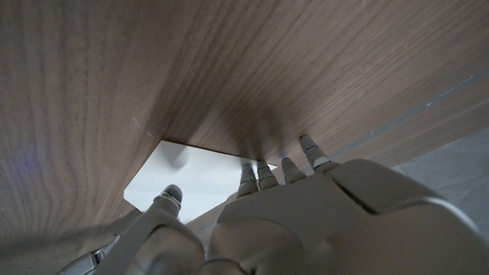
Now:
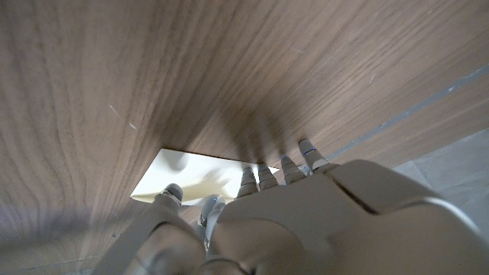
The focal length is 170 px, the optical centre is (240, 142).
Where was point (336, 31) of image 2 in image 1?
[329, 60]
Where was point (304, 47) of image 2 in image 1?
[302, 72]
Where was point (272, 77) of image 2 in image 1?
[274, 95]
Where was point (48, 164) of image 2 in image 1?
[69, 167]
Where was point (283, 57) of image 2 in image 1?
[285, 80]
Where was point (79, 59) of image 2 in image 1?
[115, 82]
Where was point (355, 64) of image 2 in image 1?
[345, 85]
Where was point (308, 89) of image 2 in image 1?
[304, 105]
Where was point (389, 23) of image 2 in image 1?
[373, 54]
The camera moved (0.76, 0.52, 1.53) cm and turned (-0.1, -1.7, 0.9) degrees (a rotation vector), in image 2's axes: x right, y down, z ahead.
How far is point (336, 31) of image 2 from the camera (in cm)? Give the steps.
In image 1: (329, 60)
Lens distortion: small, but non-square pixels can throw off triangulation
Depth by eye ~ 8.8 cm
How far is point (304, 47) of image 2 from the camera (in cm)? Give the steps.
In image 1: (302, 72)
Lens distortion: small, but non-square pixels can throw off triangulation
Depth by eye ~ 9.2 cm
